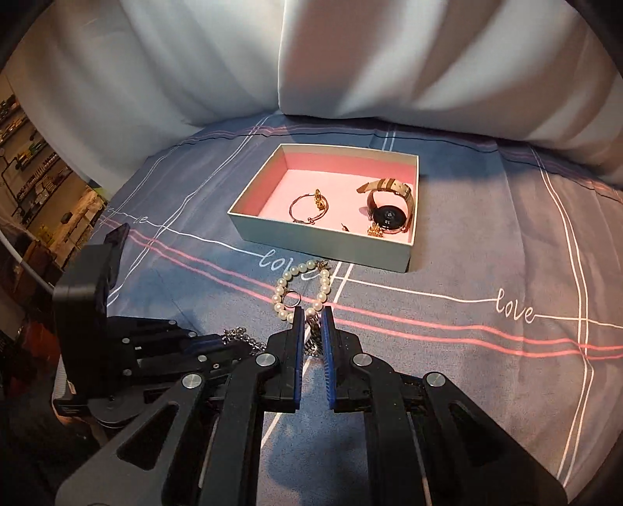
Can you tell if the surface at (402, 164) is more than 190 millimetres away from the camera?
yes
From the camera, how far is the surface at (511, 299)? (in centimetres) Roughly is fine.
around 17 centimetres
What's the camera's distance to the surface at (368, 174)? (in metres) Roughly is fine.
around 0.33 metres
